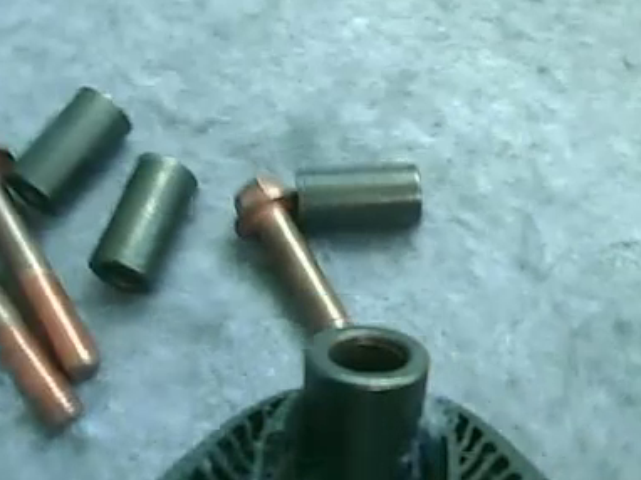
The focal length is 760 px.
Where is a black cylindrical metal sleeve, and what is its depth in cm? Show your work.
Position in the image: (130, 255)
Edges: (114, 286), (175, 161)
Apparent size = √((175 − 114)² + (286 − 161)²) = 139 px
Real size ≈ 3.8 cm
Depth = focal length × real size ÷ apparent size = 760 × 3.8 ÷ 139 = 20.8 cm
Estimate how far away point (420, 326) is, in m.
0.206
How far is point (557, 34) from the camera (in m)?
0.262
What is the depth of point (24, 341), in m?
0.188
